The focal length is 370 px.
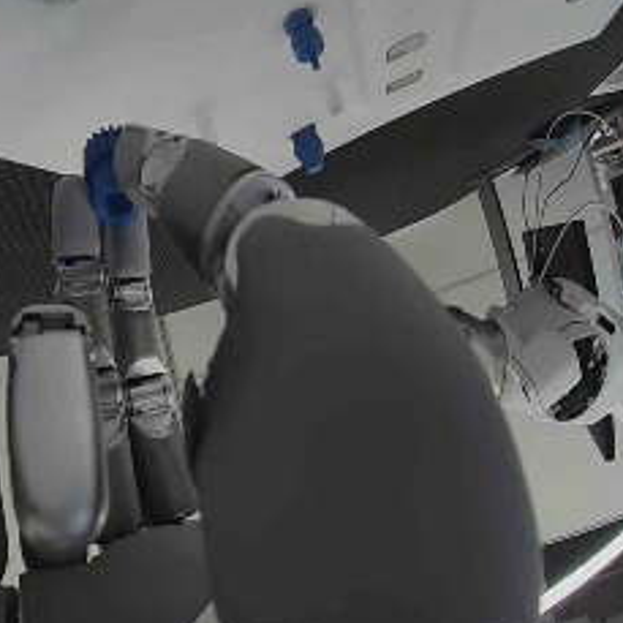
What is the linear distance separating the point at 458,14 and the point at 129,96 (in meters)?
0.181

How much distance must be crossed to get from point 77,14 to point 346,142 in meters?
0.252

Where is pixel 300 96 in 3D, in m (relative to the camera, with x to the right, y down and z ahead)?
(-0.003, -0.105, 0.214)

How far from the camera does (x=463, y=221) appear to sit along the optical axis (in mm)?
1396

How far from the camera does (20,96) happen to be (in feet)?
0.346

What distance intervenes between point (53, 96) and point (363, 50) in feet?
0.515

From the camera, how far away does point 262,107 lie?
210 mm

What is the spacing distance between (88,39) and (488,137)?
54.5 centimetres

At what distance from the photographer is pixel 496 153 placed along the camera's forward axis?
668mm

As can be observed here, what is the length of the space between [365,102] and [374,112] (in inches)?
0.97

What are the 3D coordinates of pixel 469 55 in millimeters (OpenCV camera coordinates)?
(119, -140, 232)

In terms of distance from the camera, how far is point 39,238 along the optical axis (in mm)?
231

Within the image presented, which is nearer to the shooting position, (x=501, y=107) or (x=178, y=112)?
(x=178, y=112)

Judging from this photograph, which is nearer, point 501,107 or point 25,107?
point 25,107

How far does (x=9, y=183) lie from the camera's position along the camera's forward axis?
0.154m

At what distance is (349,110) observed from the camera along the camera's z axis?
0.256m

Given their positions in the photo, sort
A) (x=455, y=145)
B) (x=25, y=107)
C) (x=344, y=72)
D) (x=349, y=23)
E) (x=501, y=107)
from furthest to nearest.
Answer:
(x=455, y=145) → (x=501, y=107) → (x=344, y=72) → (x=349, y=23) → (x=25, y=107)

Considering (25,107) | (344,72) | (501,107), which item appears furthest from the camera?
(501,107)

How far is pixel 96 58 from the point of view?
0.114 m

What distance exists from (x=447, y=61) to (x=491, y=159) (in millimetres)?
559

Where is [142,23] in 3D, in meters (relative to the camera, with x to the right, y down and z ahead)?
(-0.058, -0.088, 0.112)

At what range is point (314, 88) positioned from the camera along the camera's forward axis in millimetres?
212
